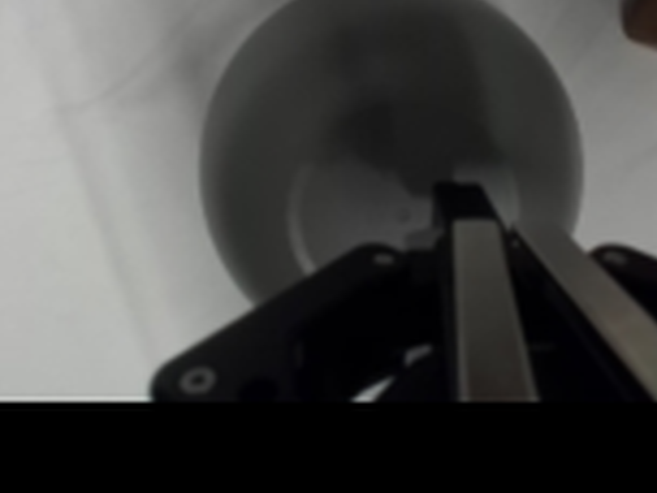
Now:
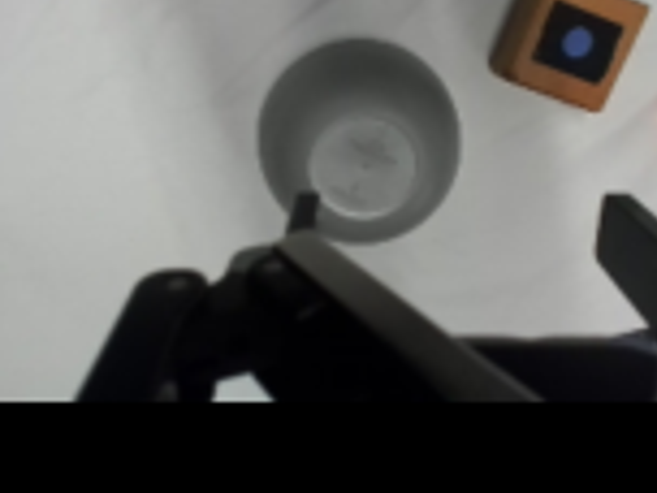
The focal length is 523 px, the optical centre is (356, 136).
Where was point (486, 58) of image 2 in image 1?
[619, 16]
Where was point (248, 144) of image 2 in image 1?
[187, 173]
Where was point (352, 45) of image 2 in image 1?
out of view
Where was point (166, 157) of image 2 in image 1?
[41, 197]
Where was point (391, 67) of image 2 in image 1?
[448, 24]
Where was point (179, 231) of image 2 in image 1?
[70, 326]
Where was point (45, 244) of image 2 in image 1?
out of view
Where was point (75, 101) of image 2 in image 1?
out of view
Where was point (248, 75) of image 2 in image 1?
[184, 47]
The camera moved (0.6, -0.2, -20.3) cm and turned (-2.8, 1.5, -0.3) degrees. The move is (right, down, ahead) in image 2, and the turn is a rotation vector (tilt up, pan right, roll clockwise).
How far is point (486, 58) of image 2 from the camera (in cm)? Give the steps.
Match in image 1: (619, 16)
Lens distortion: small
Corrected for the turn = (619, 16) rotated by (2.8, -1.5, 0.3) degrees = (606, -8)
Disparity in x = 606 - 486 = 120 px
Pixels from centre = 606 - 356 = 250 px
Depth = (focal length · move right - pixels from centre · move ahead) / disparity = (523 · 0.6 - 250 · (-20.3)) / 120 = (313.8 - (-5075)) / 120 = 5388.8 / 120 = 44.9 cm
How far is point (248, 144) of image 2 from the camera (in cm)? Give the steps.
Match in image 1: (187, 173)
Lens distortion: small
Corrected for the turn = (187, 173) rotated by (2.8, -1.5, 0.3) degrees = (172, 147)
Disparity in x = 172 - 248 = -76 px
Pixels from centre = 172 - 356 = -184 px
Depth = (focal length · move right - pixels from centre · move ahead) / disparity = (523 · 0.6 - (-184) · (-20.3)) / (-76) = (313.8 - 3735.2) / (-76) = -3421.4 / (-76) = 45.0 cm
